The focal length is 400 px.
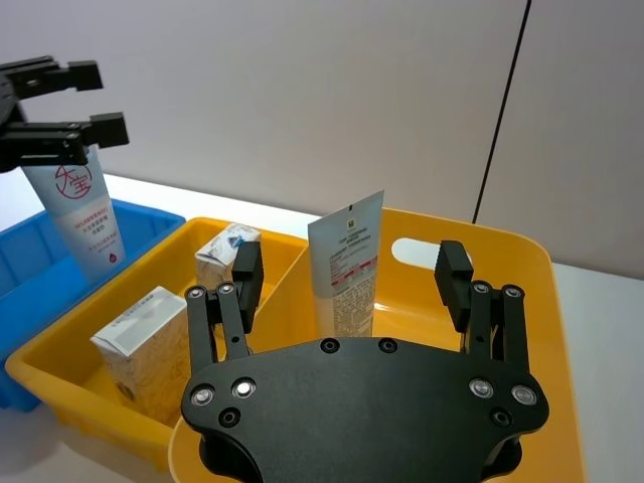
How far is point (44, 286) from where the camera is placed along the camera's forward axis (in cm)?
47.5

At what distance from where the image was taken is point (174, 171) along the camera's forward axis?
650 millimetres

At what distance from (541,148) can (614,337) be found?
0.21 m

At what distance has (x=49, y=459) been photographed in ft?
1.02

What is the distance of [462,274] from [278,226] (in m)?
0.43

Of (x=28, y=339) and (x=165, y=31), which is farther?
(x=165, y=31)

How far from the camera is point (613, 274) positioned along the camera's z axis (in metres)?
0.46

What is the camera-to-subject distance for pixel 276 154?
1.816 feet

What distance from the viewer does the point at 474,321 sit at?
0.479ft

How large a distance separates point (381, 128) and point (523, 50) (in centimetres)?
16.4

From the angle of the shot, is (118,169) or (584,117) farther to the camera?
(118,169)

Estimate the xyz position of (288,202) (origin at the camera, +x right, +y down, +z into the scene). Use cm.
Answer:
(-5.3, -5.6, 59.1)

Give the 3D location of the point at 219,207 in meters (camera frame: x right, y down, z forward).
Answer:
(-0.164, -0.052, 0.624)

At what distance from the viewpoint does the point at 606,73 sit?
1.203 feet

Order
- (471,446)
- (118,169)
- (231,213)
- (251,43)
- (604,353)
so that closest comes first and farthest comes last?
(471,446)
(604,353)
(251,43)
(231,213)
(118,169)

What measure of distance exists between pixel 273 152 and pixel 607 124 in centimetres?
38.8

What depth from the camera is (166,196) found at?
653mm
